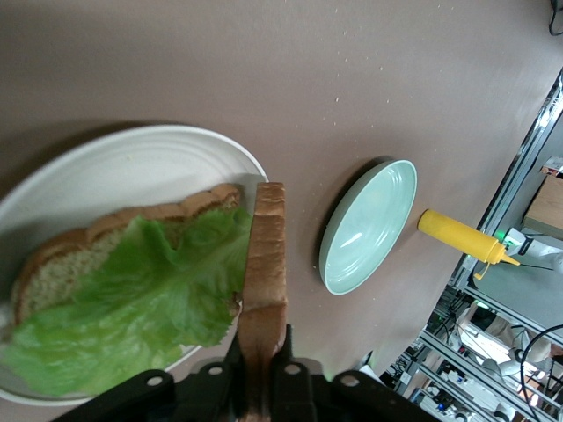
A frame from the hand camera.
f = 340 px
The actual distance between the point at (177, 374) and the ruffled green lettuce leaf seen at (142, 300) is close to 0.160 meters.
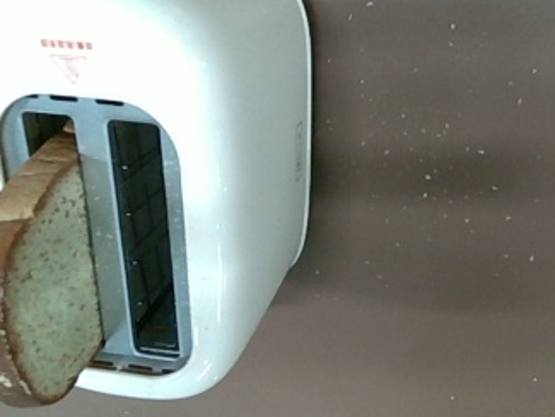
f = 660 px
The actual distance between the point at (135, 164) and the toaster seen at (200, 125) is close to 0.058 meters.
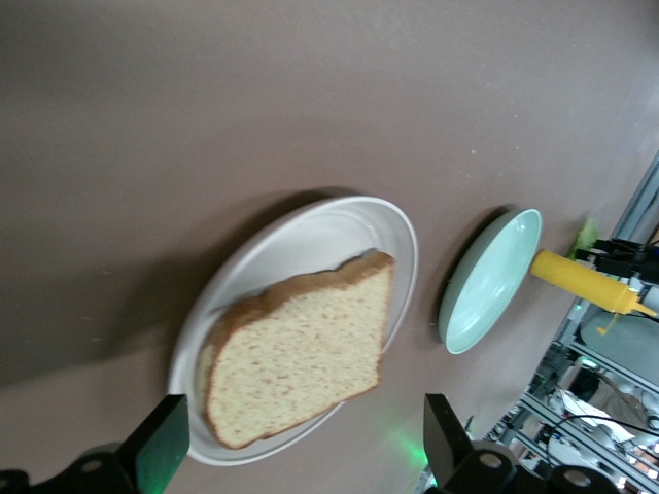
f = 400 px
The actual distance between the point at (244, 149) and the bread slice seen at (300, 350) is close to 0.135 meters.
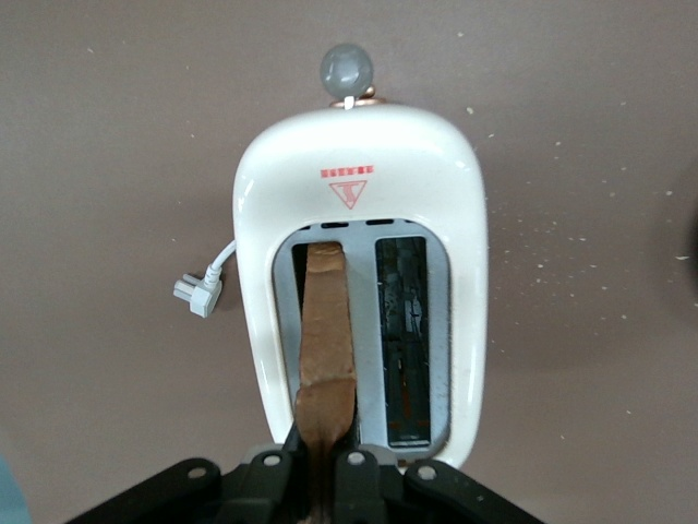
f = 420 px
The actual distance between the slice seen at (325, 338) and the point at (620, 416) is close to 0.396 meters.
